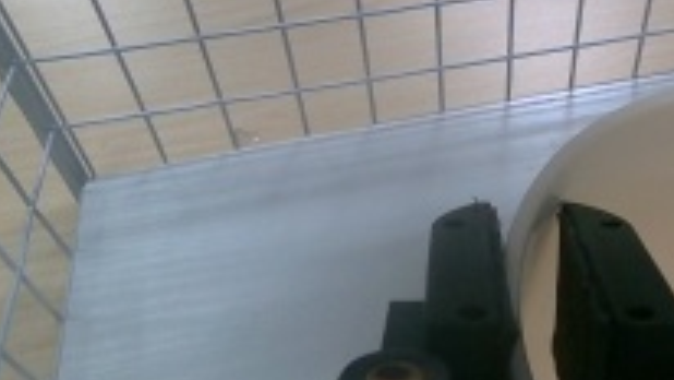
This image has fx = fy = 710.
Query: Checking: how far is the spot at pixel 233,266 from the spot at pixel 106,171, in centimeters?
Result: roughly 8.6 cm
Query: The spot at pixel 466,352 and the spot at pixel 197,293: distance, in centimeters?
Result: roughly 15.4 cm
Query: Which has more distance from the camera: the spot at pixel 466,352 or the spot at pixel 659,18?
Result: the spot at pixel 659,18
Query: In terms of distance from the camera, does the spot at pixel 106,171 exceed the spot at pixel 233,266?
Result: yes
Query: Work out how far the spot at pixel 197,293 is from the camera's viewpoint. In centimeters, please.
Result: roughly 22.0 cm
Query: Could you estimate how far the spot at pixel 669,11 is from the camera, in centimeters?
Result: roughly 30.2 cm
